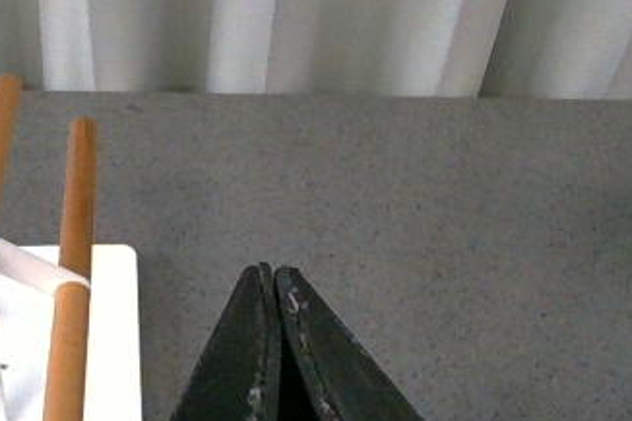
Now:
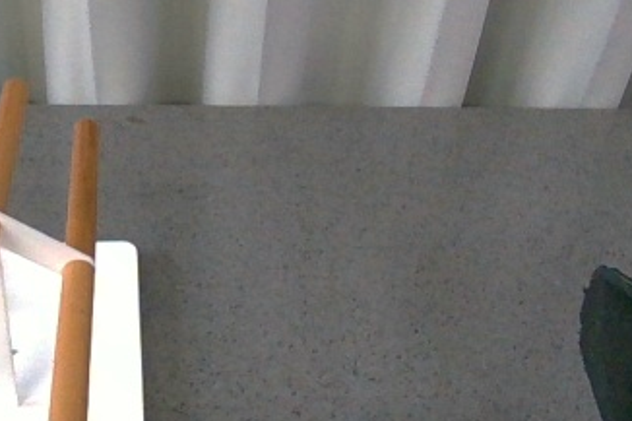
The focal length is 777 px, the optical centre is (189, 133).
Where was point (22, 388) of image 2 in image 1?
[12, 409]
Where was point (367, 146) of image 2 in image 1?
[379, 140]
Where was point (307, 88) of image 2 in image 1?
[316, 76]
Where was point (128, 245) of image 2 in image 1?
[127, 249]
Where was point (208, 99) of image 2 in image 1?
[212, 87]
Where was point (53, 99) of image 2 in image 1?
[49, 85]
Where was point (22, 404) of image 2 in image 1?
out of view
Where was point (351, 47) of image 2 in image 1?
[364, 34]
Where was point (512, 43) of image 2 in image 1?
[533, 32]
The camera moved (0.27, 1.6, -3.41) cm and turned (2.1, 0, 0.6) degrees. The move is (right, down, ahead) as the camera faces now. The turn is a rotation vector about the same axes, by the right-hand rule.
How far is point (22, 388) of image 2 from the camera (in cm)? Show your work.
Same point in image 1: (12, 409)
Lens distortion: small
With the camera's turn undone = (12, 409) rotated by (-2.1, 0, -0.6) degrees = (13, 443)
Shift in y = 443 - 388 = 55 px
Pixels from centre = 443 - 133 = 310 px
Depth = (focal length × move down - pixels from centre × move ahead) / shift = (777 × 1.6 - 310 × (-3.41)) / 55 = (1243.2 - (-1057.1)) / 55 = 2300.3 / 55 = 41.8 cm
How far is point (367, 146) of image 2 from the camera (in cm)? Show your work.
Same point in image 1: (379, 140)
Lens distortion: small
With the camera's turn undone = (379, 140) rotated by (-2.1, 0, -0.6) degrees = (379, 167)
Shift in y = 167 - 146 = 21 px
Pixels from centre = 167 - 133 = 34 px
Depth = (focal length × move down - pixels from centre × move ahead) / shift = (777 × 1.6 - 34 × (-3.41)) / 21 = (1243.2 - (-115.94)) / 21 = 1359.14 / 21 = 64.7 cm
